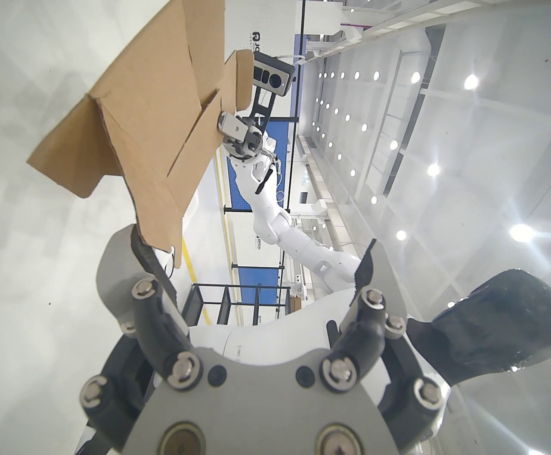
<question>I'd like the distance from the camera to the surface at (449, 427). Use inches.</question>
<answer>Close to 107.8 inches.</answer>
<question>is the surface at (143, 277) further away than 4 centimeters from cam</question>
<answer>Yes</answer>
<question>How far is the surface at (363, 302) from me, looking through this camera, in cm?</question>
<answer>Roughly 7.8 centimeters.</answer>
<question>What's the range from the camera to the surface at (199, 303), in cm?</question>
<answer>Depth: 229.6 centimeters.</answer>
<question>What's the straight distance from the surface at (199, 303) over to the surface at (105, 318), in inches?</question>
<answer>It comes to 84.2 inches.</answer>
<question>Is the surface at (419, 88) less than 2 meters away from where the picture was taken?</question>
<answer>No</answer>
